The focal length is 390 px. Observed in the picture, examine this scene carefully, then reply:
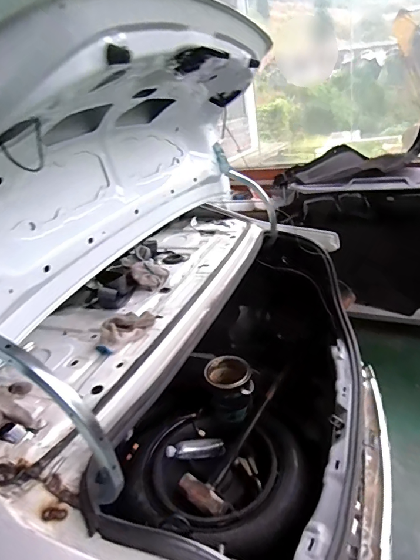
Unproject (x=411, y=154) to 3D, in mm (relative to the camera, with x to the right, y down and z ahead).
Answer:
(1260, -786, 2432)

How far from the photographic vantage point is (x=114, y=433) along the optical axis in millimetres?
659

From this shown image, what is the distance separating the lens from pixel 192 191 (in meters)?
1.299

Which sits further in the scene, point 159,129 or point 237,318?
point 237,318

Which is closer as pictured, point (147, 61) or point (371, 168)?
point (147, 61)

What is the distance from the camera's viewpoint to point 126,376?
2.444 feet

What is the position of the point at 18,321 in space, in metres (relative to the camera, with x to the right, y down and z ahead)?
(-0.330, 0.070, 0.681)

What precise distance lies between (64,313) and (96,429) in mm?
469

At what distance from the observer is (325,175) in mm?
2575

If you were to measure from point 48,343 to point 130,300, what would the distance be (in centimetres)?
25.8

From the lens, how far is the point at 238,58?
1.002 metres

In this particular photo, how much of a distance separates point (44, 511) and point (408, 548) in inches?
54.43

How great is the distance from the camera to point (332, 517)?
84.8cm

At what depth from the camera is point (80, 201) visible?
854mm

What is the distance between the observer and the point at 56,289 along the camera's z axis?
2.506ft

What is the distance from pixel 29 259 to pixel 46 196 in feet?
0.494

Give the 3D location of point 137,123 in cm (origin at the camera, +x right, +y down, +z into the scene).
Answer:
(-19.7, -42.8, 105.6)

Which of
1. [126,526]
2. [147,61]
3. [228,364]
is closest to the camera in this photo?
[126,526]

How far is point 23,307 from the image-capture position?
68.5cm

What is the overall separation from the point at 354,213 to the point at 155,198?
5.719 ft

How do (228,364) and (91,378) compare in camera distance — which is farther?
(228,364)

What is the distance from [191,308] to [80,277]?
10.54 inches

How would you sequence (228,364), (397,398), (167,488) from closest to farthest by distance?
(167,488) < (228,364) < (397,398)
